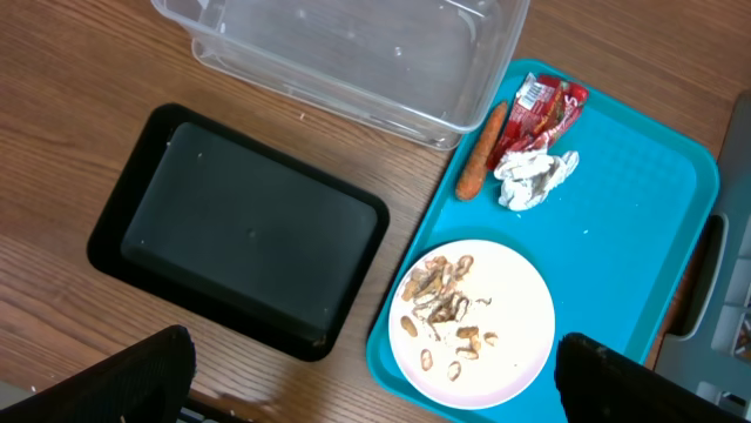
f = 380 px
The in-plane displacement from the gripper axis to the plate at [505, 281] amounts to 14.6 centimetres to the right and 18.8 centimetres down.
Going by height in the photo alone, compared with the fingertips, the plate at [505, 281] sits higher.
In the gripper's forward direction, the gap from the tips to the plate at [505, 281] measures 28.3 centimetres.
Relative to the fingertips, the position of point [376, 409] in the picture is lower.
